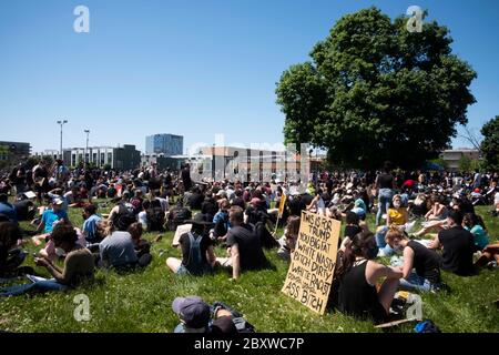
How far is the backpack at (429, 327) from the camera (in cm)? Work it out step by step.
Opposite edges: (413, 330), (440, 330)
True span ≈ 33.9 cm
Span in pixels = 440 - 413 = 27 px
Focal length ≈ 380 px
Depth = focal length * true span / span in pixels = 380 * 33.9 / 27 = 477.1 cm
